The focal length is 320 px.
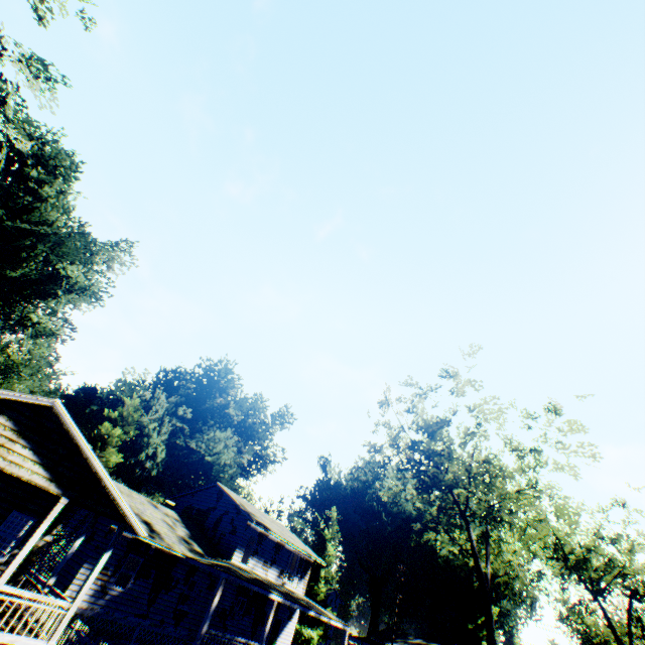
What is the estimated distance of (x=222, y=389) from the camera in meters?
50.6

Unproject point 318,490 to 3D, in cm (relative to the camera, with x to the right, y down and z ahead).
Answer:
(-83, 3925, 7544)

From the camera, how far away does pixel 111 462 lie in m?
31.4

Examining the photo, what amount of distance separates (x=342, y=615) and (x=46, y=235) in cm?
9952

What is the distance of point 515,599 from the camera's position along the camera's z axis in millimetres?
23094

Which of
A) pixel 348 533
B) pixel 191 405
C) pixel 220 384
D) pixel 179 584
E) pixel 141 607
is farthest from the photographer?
pixel 348 533

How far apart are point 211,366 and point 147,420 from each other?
14641mm

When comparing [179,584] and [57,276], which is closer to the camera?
[179,584]

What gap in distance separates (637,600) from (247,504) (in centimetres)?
5100

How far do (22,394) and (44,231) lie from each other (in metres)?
33.5

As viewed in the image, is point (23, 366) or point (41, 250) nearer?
point (41, 250)

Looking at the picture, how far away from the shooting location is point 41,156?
1324 inches

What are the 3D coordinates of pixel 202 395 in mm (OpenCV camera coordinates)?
(-17832, 10818, 47750)

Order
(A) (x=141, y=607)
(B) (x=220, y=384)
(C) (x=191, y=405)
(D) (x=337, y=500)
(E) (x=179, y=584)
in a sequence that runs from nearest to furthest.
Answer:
1. (A) (x=141, y=607)
2. (E) (x=179, y=584)
3. (C) (x=191, y=405)
4. (B) (x=220, y=384)
5. (D) (x=337, y=500)

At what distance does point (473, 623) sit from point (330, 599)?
27213mm

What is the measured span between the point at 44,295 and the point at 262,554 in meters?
35.4

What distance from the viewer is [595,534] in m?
42.3

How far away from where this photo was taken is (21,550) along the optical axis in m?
10.0

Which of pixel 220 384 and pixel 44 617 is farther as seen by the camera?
pixel 220 384

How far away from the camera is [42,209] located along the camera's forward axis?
32406mm

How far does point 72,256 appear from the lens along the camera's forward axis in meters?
37.0

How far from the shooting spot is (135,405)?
35.4 meters

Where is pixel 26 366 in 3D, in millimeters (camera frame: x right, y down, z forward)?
(-53655, 7952, 58500)
